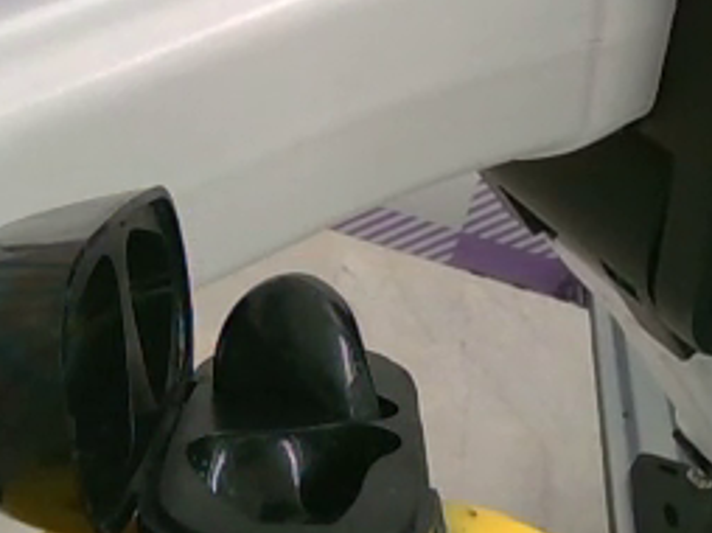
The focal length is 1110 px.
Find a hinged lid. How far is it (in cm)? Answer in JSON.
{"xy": [60, 366], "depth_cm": 6.6}
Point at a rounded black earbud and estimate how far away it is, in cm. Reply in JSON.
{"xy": [295, 326], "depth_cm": 8.9}
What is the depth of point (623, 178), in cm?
22.0
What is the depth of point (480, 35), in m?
0.172
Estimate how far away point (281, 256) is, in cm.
69.7
